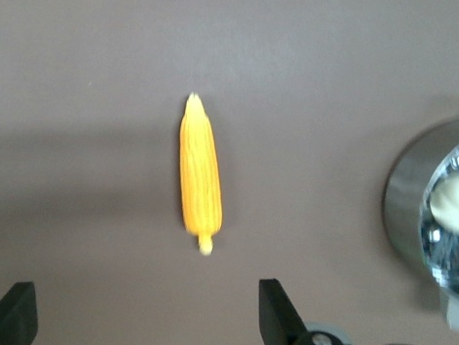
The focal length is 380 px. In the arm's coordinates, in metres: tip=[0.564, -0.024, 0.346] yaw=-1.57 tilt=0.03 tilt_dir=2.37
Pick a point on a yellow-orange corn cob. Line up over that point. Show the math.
Yellow-orange corn cob: at (198, 157)
Going straight down, the gripper lands at: (168, 155)
Gap right in the image ~ 0.038 m
Gap up in the image ~ 0.002 m
Image right, in the arm's axes = (cos(yaw), sin(yaw)) = (cos(-1.57), sin(-1.57)) = (0.001, -1.000)
Image up, in the arm's axes = (-sin(yaw), cos(yaw)) = (1.000, 0.001)
Move = gap right * image right + gap up * image up = 0.038 * (0.001, -1.000) + 0.002 * (1.000, 0.001) = (0.002, -0.038) m
New position = tip + move = (0.564, -0.024) + (0.002, -0.038) = (0.566, -0.062) m
Distance to move = sqrt(0.002**2 + (-0.038)**2) = 0.038 m
Lined up before moving (within 0.02 m)? 0.038 >= 0.02, so no
